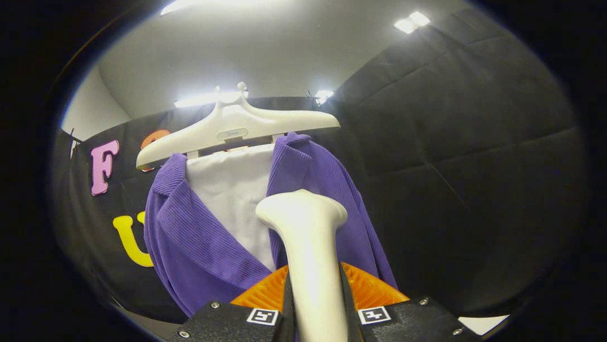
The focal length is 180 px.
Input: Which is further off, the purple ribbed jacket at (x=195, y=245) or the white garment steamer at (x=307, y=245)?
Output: the purple ribbed jacket
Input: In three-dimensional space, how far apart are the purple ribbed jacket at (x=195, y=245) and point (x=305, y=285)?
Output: about 0.160 meters
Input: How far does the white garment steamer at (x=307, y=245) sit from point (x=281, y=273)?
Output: about 0.032 meters
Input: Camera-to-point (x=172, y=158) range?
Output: about 0.231 meters
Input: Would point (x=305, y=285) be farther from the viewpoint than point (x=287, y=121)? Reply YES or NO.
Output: NO
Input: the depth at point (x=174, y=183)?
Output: about 0.200 meters
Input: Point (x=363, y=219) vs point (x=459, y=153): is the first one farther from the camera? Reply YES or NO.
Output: NO
